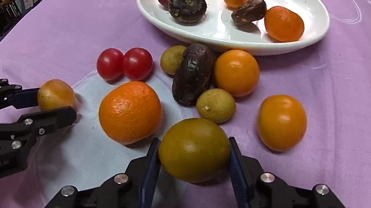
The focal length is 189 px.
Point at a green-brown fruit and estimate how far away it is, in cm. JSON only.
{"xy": [194, 149], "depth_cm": 9.3}
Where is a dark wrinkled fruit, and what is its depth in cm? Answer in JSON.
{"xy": [193, 76], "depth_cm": 12.6}
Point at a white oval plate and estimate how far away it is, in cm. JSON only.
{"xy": [300, 1], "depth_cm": 23.3}
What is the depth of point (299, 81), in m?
0.157
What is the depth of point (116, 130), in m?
0.112
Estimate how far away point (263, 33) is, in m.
0.193
